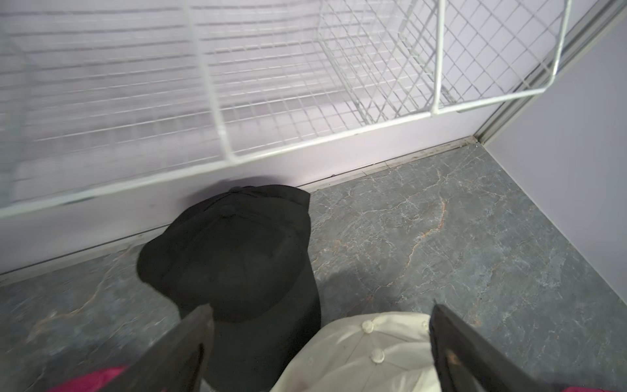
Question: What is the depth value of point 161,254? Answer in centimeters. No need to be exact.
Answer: Roughly 24 cm.

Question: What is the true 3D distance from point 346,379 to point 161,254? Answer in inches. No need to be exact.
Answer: I get 9 in.

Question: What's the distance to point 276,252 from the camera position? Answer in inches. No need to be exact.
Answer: Close to 10 in.

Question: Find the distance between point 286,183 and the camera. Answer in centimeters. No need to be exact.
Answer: It's roughly 44 cm from the lens.

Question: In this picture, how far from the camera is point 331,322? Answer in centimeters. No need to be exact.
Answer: Its depth is about 31 cm.

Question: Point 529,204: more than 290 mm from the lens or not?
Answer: yep

